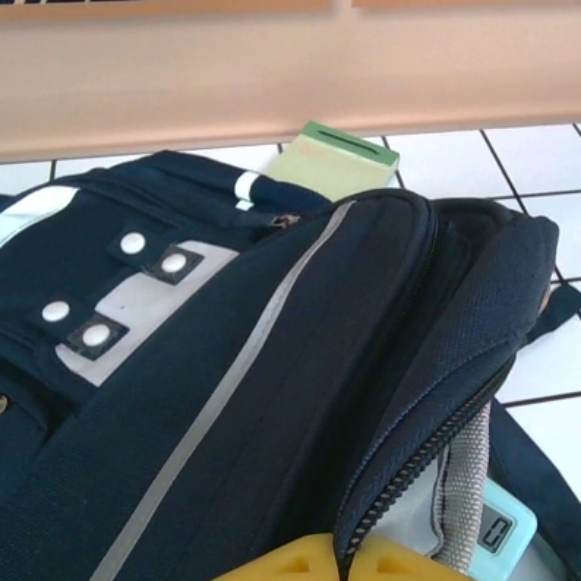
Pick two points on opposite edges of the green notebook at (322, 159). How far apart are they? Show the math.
True size ≈ 9.3 cm
Endpoints: (287, 147), (386, 183)
Size in the image = √((386 − 287)² + (183 − 147)²) = 105 px
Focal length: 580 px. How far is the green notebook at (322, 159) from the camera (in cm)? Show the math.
Depth = focal length × true size ÷ size in the image = 580 × 9.3 ÷ 105 = 51.4 cm
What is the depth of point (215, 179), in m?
0.384
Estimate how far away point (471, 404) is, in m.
0.098
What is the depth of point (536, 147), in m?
0.556
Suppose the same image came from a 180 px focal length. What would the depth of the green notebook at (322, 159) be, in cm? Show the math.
Depth = focal length × true size ÷ size in the image = 180 × 9.3 ÷ 105 = 15.9 cm
